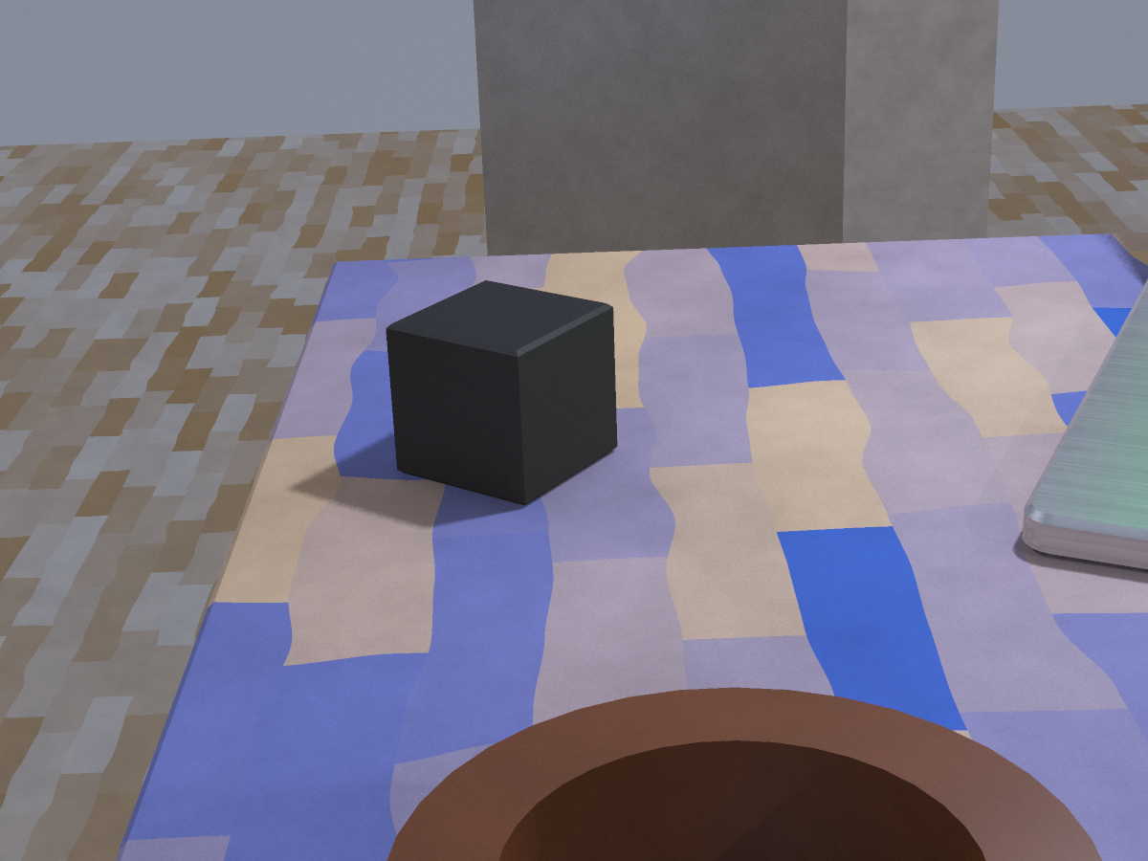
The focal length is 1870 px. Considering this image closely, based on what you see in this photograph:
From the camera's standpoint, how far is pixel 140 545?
2.64 meters

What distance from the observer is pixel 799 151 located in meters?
2.38

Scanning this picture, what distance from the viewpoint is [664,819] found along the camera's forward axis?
327mm

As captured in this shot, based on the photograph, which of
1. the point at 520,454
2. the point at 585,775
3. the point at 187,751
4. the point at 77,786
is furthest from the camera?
the point at 77,786

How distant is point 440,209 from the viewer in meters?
4.14

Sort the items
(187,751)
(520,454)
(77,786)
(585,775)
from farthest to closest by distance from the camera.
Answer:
(77,786) > (520,454) > (187,751) > (585,775)

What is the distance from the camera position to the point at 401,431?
543 mm

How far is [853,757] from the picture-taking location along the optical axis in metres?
0.32

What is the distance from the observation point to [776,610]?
1.524ft

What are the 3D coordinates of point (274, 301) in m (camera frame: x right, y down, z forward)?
(-0.576, -0.247, 3.601)

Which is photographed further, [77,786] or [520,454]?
[77,786]

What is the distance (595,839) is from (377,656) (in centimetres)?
13.9

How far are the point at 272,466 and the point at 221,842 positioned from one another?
0.626 feet

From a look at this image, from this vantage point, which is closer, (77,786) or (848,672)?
(848,672)

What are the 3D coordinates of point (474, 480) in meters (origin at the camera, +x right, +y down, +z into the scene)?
(-0.028, 0.014, 0.532)

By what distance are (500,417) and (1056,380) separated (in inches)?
7.57

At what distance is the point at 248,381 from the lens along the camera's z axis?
3215mm

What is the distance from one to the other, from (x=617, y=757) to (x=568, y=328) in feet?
0.73

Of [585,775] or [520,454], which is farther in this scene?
[520,454]

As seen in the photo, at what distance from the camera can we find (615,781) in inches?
12.60

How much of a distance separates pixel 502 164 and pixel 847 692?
6.583 feet

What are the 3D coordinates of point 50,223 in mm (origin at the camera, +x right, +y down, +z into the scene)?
(-1161, -459, 4157)

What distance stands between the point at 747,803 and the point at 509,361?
20.6 cm
